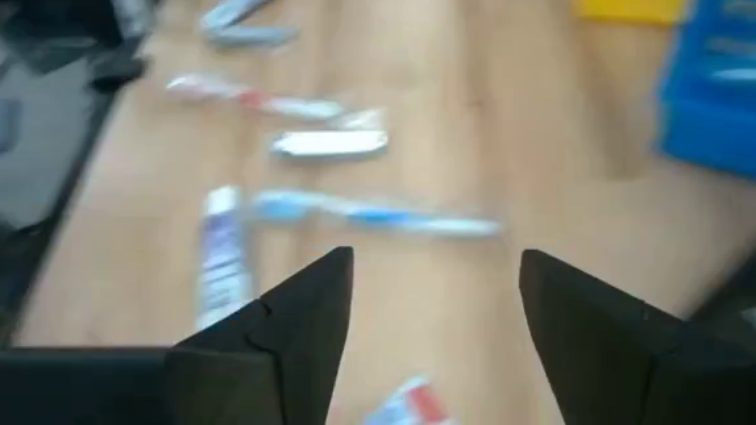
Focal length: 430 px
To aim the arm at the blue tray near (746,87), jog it 207 mm right and 23 mm up.
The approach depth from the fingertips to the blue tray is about 181 mm.
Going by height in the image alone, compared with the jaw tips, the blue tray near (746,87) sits higher.
